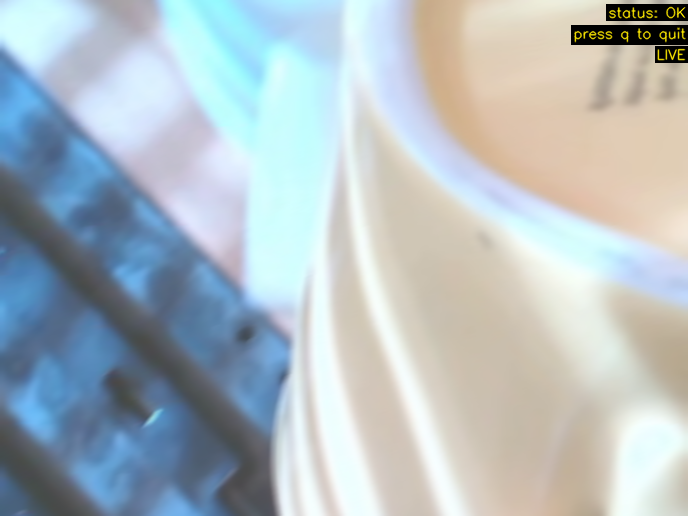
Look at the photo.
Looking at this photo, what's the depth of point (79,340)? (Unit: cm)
about 30.3 cm
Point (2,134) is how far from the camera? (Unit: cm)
about 31.7 cm
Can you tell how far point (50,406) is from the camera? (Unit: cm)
about 30.2 cm
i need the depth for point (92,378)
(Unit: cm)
about 30.1 cm
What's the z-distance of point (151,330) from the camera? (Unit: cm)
about 30.1 cm
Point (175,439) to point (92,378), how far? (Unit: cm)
about 3.3 cm
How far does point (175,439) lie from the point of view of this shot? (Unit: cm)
about 29.5 cm
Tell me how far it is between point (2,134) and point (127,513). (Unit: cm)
about 13.0 cm
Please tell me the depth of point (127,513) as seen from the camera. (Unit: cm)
about 29.3 cm
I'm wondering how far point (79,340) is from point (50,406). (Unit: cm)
about 2.3 cm
